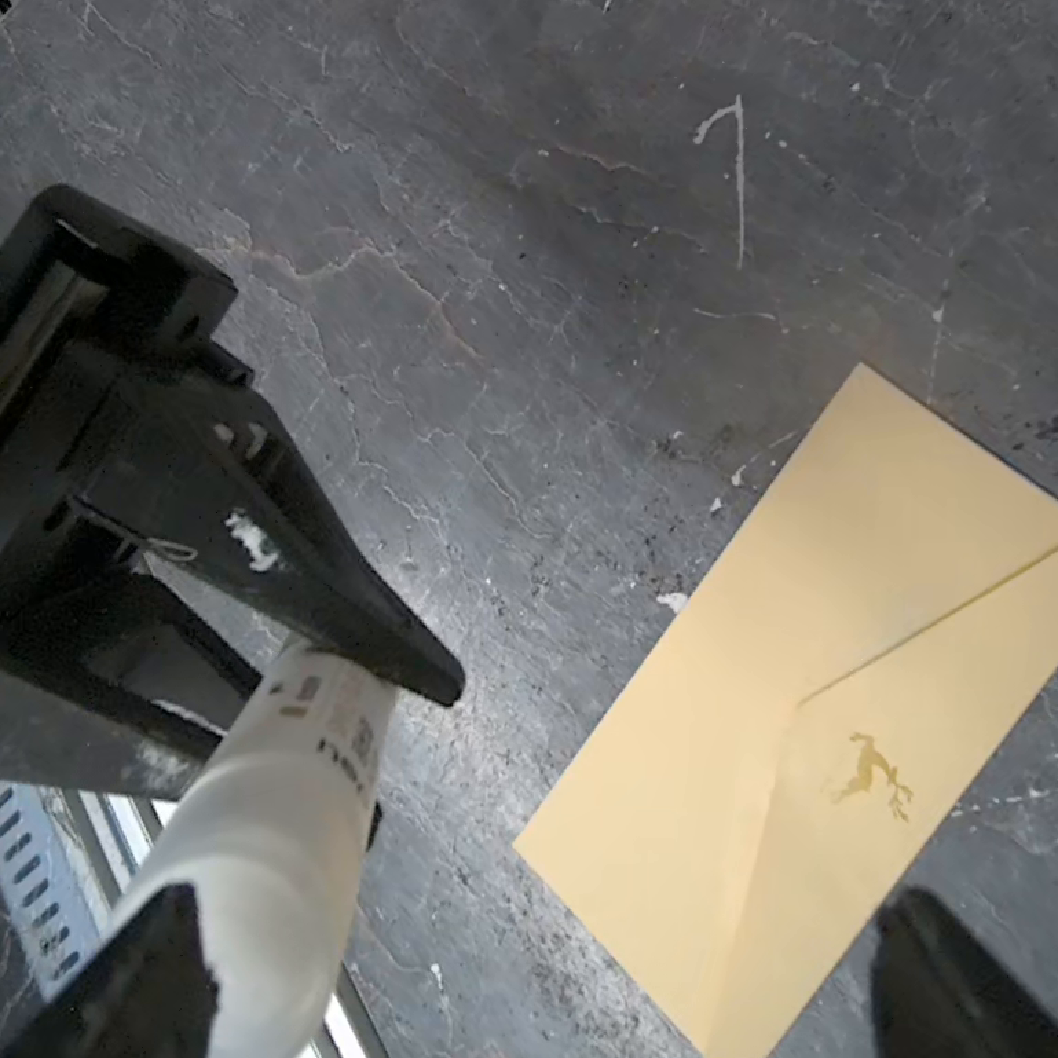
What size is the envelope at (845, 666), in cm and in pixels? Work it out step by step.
True span ≈ 21.9 cm
Endpoints: (623, 966), (999, 460)
Span in pixels = √((999 - 623)² + (966 - 460)²) = 630 px
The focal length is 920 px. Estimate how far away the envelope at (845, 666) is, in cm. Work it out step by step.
Depth = focal length · true span / span in pixels = 920 · 21.9 / 630 = 32.0 cm
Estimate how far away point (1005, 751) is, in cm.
31.5
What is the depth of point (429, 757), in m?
0.377
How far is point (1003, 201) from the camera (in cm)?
34.6
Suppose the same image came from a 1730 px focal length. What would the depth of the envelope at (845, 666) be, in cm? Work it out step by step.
Depth = focal length · true span / span in pixels = 1730 · 21.9 / 630 = 60.1 cm
